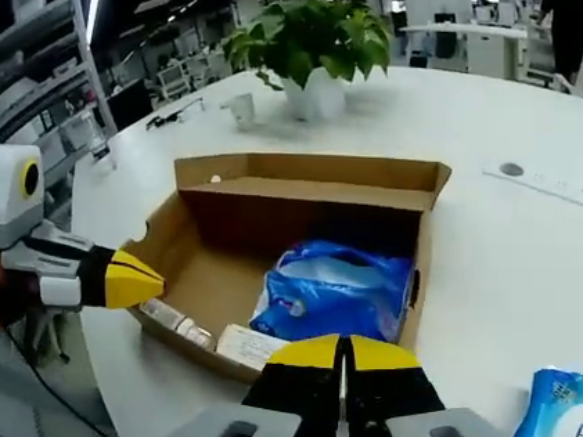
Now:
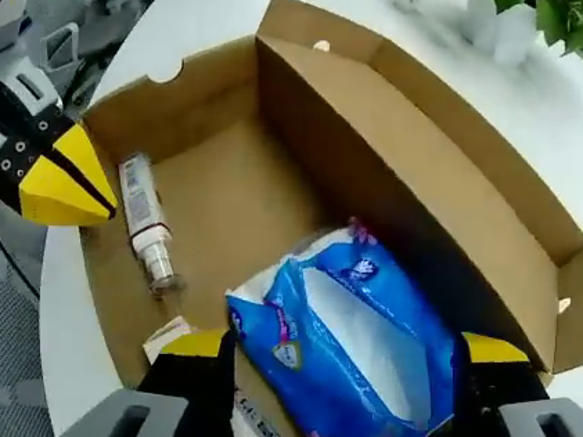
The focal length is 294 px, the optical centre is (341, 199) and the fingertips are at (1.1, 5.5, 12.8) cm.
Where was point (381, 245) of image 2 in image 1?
[309, 240]
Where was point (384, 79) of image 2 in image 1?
[264, 178]
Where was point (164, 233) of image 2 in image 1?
[191, 320]
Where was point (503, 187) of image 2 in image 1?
[368, 181]
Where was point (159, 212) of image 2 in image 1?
[181, 313]
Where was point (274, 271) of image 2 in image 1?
[266, 289]
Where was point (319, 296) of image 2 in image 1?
[293, 272]
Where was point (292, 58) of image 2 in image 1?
[210, 188]
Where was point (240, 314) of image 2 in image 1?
[262, 321]
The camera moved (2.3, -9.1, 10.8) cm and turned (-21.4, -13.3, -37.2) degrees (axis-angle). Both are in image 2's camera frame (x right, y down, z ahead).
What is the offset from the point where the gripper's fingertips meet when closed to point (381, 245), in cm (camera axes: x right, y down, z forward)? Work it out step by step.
Match in image 1: (309, 240)
Lens distortion: small
Corrected for the turn = (309, 240) rotated by (21.4, 13.3, 37.2) degrees = (390, 129)
Disparity in y = 129 - 245 = -116 px
Pixels from centre = 129 - 199 = -70 px
Depth = (focal length × move down - pixels from centre × move ahead) / disparity = (294 × (-9.1) - (-70) × 10.8) / (-116) = (-2675.4 - (-756)) / (-116) = -1919.4 / (-116) = 16.5 cm
Right of the camera = (x - centre x) × depth / focal length = (381 - 341) × 16.5 / 294 = 2.2 cm
Down from the camera = (y - centre y) × depth / focal length = (245 - 199) × 16.5 / 294 = 2.6 cm
Offset = (right, down, depth) - fingertips = (2.2, 2.6, 16.5) - (1.1, 5.5, 12.8) = (1.1, -2.9, 3.7) cm
Would the fingertips close on that exact spot? no
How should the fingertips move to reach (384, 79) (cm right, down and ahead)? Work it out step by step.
Match in image 1: (264, 178)
Lens distortion: too large to triangulate
Estimated depth ≈ 29.3 cm
Right of the camera ≈ 4.6 cm
Down from the camera ≈ -12.9 cm
Offset = (right, down, depth) - fingertips = (4.6, -12.9, 29.3) - (1.1, 5.5, 12.8) = (3.5, -18.4, 16.5) cm
Would the fingertips close on that exact spot? no
